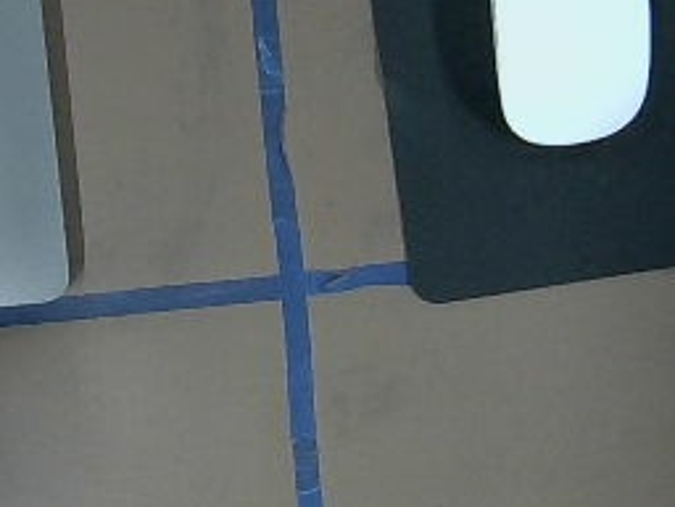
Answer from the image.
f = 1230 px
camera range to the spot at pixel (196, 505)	0.494 metres
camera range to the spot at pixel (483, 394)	0.505 metres
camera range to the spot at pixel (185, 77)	0.481 metres
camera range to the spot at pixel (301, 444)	0.497 metres
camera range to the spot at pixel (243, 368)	0.492 metres
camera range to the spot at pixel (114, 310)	0.482 metres
